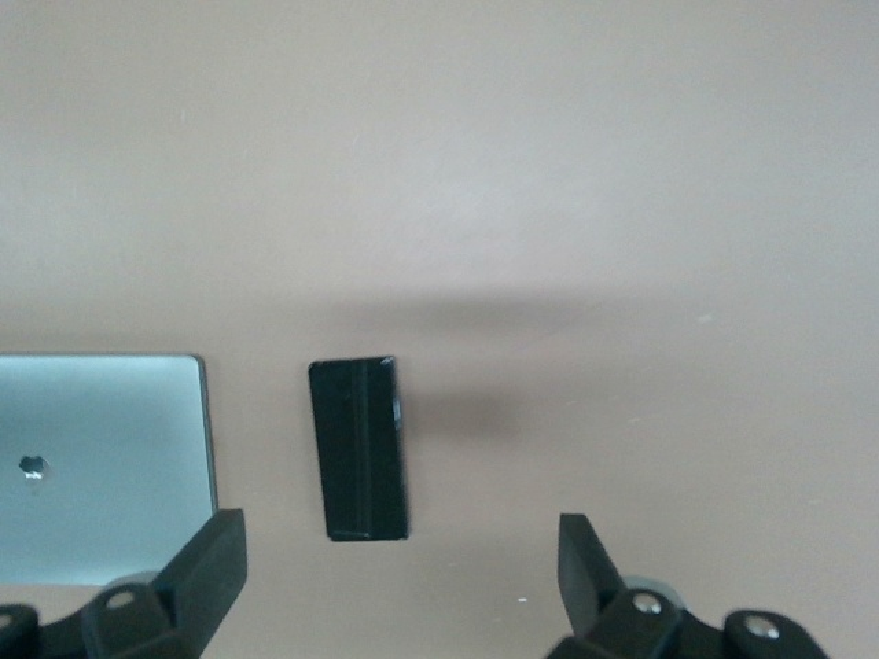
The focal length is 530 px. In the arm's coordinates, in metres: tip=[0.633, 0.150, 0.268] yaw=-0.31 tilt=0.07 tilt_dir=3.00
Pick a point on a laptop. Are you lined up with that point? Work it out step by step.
Laptop: at (107, 488)
Where the gripper would land: (450, 361)
Error right in the picture ≈ -0.302 m
Error up in the picture ≈ -0.112 m
Picture right, in the arm's axes = (cos(yaw), sin(yaw)) = (cos(-0.31), sin(-0.31)) = (0.952, -0.305)
Picture up, in the arm's axes = (-sin(yaw), cos(yaw)) = (0.305, 0.952)
Move = error right × picture right + error up × picture up = -0.302 × (0.952, -0.305) + (-0.112) × (0.305, 0.952) = (-0.322, -0.015) m
New position = tip + move = (0.633, 0.150) + (-0.322, -0.015) = (0.311, 0.135) m
Length of the move = √((-0.322)² + (-0.015)²) = 0.322 m
Lined up (within 0.02 m)? 0.322 ≥ 0.02, so no
